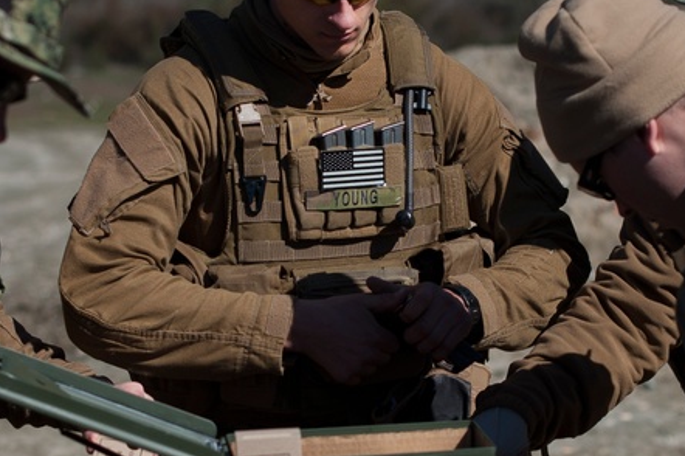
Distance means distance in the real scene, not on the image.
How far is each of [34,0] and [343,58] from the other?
1.54 meters

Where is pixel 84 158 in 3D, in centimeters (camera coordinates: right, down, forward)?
(-229, -61, 1474)

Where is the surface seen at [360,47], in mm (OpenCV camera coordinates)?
(52, -529, 4876)

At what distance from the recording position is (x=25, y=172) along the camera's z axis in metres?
14.1

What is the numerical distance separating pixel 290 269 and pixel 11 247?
718cm

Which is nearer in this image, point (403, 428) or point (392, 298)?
point (403, 428)

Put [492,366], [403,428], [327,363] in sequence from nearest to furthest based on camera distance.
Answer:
[403,428]
[327,363]
[492,366]

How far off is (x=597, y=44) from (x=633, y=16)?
0.13 m

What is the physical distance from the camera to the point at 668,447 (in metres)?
8.78

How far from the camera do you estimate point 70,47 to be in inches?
834

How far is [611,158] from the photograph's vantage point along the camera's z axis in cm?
397

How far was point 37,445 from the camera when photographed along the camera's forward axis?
896 cm

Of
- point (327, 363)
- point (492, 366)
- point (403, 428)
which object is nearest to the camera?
point (403, 428)

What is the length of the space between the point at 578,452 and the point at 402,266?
422 cm

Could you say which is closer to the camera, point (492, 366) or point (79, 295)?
point (79, 295)

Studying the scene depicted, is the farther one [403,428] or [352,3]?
[352,3]

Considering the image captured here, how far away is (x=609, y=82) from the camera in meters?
3.84

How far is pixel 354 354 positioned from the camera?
456cm

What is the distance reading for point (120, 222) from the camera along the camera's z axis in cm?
468

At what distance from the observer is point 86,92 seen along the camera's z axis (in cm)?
1802

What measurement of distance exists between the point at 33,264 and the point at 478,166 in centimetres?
685

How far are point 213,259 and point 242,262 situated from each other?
0.39ft

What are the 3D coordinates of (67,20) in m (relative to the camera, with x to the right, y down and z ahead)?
(-3.56, -2.67, 21.56)
